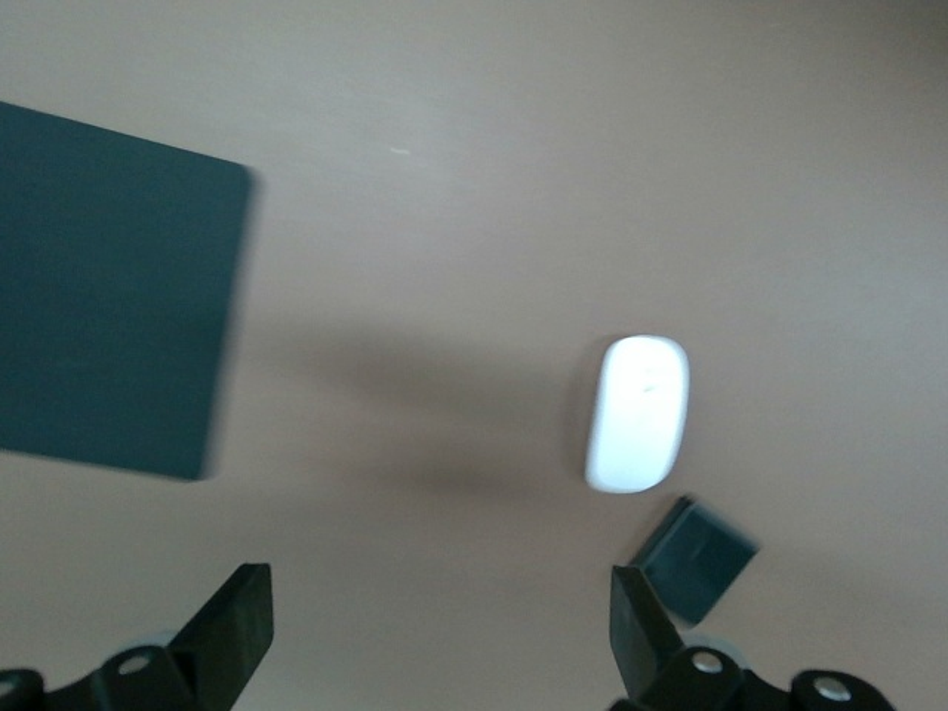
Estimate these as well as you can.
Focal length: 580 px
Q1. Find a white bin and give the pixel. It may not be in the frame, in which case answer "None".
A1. None

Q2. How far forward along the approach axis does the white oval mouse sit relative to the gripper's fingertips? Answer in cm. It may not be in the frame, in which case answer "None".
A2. Approximately 23.7 centimetres

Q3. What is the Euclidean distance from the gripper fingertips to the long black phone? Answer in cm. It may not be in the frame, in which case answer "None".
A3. None

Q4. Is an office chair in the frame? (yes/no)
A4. No

